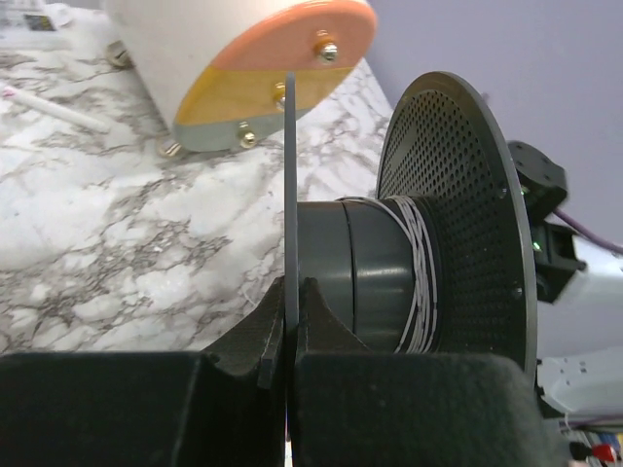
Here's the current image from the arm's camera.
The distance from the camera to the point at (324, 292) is 6.1 inches.
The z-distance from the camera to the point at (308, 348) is 3.1 inches.
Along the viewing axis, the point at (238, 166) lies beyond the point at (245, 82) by 6.7 inches.
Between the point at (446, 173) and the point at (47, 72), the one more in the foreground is the point at (446, 173).
